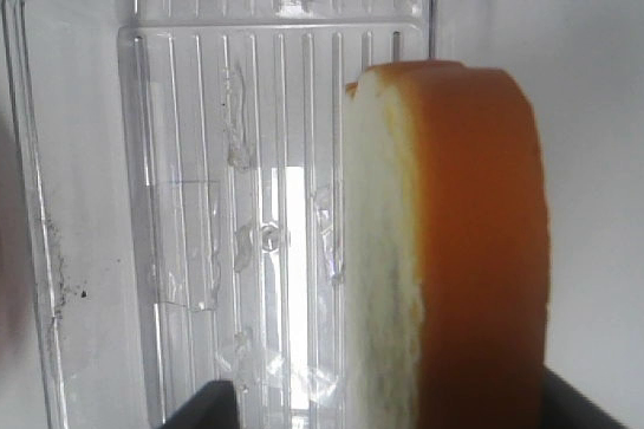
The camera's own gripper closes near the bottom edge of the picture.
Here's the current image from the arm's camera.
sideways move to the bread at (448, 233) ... right: 12 mm
